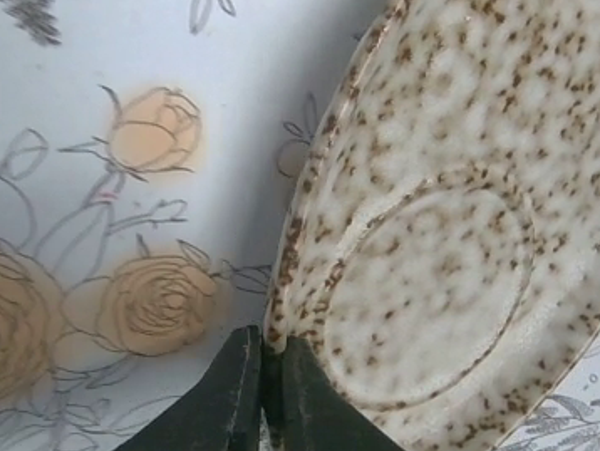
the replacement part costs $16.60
Query: How far back from the lens is the surface at (538, 295)?
Result: 18.2 centimeters
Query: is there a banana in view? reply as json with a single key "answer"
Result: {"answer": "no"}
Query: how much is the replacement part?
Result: the replacement part costs $16.60.
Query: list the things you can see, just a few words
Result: speckled dish, dark gripper, floral-patterned surface
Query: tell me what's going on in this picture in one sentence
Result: a dark gripper is at the edge of a pale, brown-speckled oval dish on a surface printed with line-drawn flowers and leaves.
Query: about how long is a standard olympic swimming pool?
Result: an olympic swimming pool is 50 metres long.
Query: Which one is deeper in the image, the speckled grey plate at (508, 165) or the surface at (305, 247)?
Result: the speckled grey plate at (508, 165)
